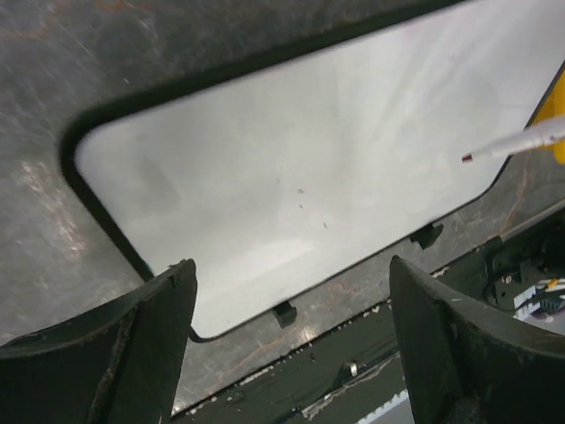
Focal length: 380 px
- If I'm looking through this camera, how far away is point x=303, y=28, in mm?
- ~286 mm.
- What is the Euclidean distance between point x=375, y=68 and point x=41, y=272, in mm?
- ~244 mm.
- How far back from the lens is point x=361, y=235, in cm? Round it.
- ~28 cm.
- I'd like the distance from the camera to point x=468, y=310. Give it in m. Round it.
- ~0.09 m.
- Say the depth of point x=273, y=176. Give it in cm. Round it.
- ~18 cm.
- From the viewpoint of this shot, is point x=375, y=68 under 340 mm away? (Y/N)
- Y.
